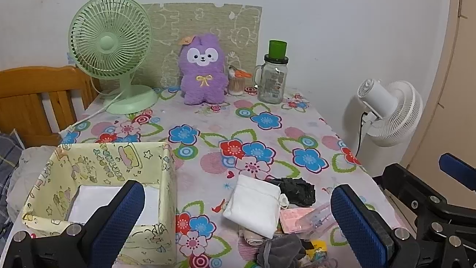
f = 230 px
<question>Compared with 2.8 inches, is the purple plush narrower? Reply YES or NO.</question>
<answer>NO</answer>
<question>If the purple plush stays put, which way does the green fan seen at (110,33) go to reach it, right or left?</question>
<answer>right</answer>
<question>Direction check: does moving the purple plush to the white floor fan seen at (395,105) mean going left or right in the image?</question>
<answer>right</answer>
